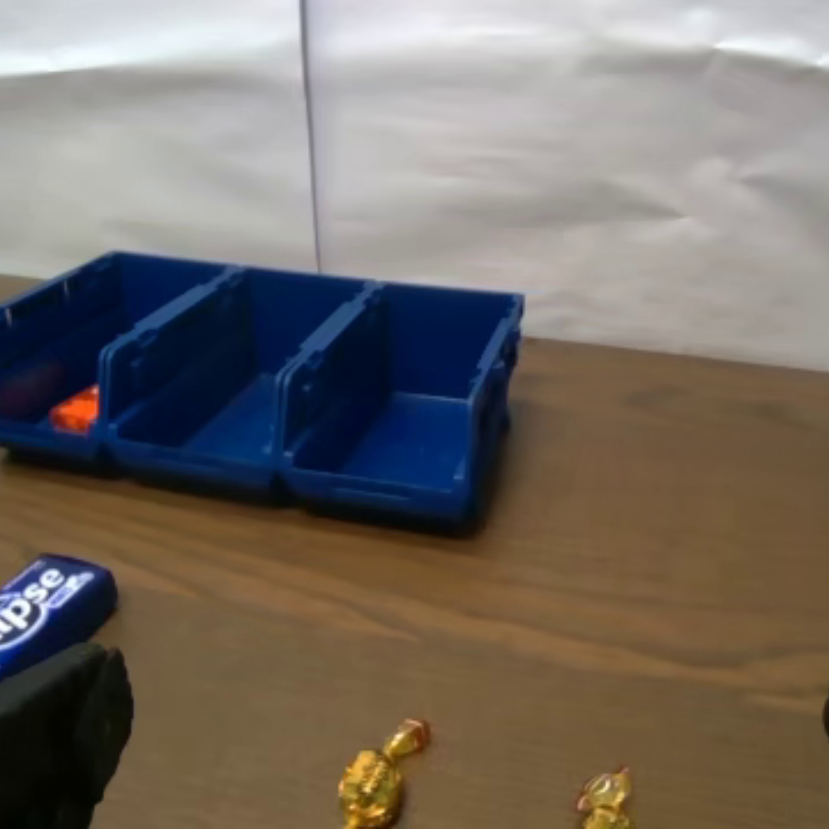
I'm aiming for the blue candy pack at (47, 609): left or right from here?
left

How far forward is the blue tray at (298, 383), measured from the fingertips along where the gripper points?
10.4 inches

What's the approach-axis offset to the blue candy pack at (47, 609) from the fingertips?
6.0 inches

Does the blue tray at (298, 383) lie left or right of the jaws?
left

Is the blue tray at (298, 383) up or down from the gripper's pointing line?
down

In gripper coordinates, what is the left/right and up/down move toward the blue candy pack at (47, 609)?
7.1 inches left, 5.3 inches down

